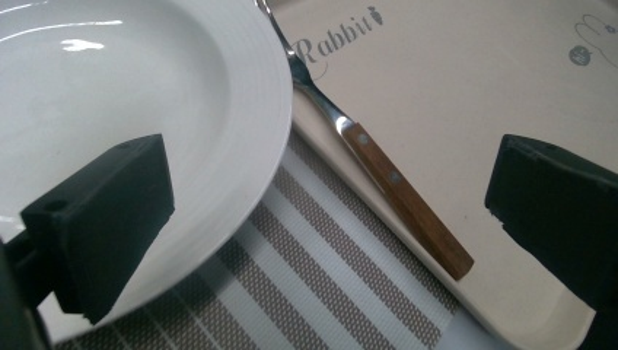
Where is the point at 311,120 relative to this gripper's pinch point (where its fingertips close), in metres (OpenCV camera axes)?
(-0.003, -0.028, 0.082)

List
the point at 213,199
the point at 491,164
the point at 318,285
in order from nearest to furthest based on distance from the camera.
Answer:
the point at 213,199 → the point at 318,285 → the point at 491,164

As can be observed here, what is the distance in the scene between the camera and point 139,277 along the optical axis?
0.109 meters

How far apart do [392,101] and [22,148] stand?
20.3cm

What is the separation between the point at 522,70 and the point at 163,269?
28.8cm

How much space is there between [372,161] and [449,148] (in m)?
0.064

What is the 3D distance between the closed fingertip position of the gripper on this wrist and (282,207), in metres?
0.065

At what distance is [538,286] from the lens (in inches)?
6.87

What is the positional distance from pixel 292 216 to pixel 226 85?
0.248 ft

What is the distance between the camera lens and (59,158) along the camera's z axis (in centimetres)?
14.7

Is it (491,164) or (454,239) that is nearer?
(454,239)

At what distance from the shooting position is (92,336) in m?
0.126

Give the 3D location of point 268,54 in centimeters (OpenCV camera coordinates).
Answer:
(-2.1, -6.3, 16.5)

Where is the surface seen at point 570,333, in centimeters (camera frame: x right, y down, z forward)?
(13.5, 8.1, 16.2)

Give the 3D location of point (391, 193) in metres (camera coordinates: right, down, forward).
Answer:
(0.045, 0.010, 0.174)

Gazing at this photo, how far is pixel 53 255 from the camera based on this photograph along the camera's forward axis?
5.5 centimetres

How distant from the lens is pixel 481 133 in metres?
0.214

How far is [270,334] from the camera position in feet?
0.455

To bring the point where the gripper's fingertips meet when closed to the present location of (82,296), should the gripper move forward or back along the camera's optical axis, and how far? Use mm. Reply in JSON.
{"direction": "back", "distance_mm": 50}

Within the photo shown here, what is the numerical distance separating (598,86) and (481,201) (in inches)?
7.12

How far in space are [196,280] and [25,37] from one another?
0.513 ft

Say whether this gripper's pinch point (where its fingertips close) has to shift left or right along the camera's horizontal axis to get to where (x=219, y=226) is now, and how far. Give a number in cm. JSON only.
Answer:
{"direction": "left", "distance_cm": 3.9}

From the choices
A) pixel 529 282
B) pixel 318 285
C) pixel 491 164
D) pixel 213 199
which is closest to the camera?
pixel 213 199

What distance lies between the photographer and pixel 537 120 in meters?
0.231

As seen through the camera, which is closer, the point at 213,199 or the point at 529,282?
the point at 213,199

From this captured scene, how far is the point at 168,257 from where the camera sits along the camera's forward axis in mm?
114

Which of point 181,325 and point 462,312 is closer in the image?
point 181,325
